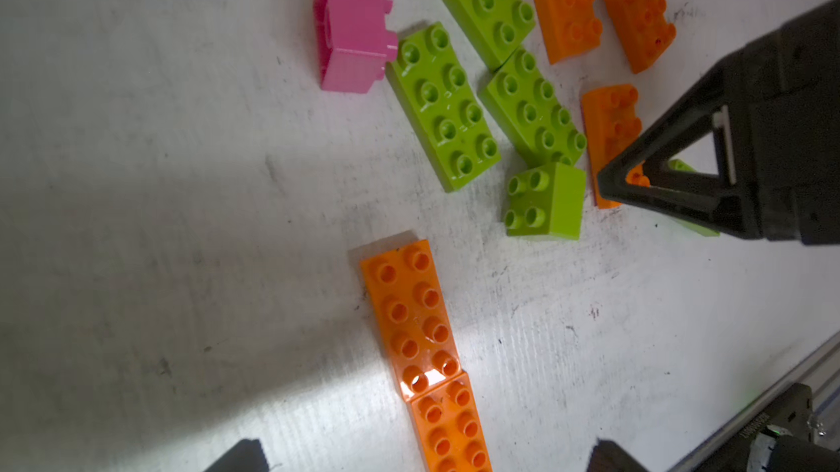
1. is the lime green studded plastic brick at (520, 101) down or up from the green cube at (547, 191) in the photo? one word answer
Up
2. Does the green cube at (547, 191) have a width below 2 inches? Write 1 for yes and 0 for no.
1
3. Camera stays still; the green cube at (547, 191) moves. Right or left to be horizontally centred?
Left
